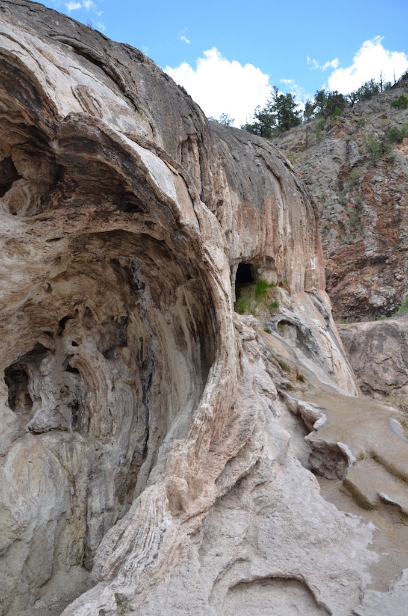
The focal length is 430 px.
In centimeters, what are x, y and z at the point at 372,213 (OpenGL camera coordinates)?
(683, 381, -1731)

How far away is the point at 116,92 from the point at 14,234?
2.75 metres

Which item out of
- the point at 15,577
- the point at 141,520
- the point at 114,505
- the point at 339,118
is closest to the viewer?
the point at 141,520

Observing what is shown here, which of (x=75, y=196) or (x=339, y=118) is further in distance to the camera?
(x=339, y=118)

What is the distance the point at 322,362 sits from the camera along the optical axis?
908 cm

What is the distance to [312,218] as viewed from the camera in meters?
11.4

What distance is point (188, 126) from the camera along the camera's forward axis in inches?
297

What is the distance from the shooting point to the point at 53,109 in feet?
13.1

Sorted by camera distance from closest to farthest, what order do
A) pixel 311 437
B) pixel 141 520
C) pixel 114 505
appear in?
pixel 141 520 < pixel 114 505 < pixel 311 437

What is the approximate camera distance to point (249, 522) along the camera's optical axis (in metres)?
4.09

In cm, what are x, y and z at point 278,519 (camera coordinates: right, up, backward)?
(72, -204, -414)

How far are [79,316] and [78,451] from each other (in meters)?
1.73

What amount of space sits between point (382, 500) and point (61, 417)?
12.8 ft

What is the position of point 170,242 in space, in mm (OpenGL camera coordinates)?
(-367, 718, -4703)

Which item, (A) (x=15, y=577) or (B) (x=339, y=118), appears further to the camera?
(B) (x=339, y=118)

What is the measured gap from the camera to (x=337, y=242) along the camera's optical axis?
17.7m

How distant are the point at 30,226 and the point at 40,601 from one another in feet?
12.2

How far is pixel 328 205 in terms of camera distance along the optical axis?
61.0 feet

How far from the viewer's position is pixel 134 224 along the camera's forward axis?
15.7 ft

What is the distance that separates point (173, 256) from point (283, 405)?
3.26m

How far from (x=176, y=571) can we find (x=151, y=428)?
2.04 m

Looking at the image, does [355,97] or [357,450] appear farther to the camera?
[355,97]

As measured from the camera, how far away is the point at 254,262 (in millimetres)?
10047
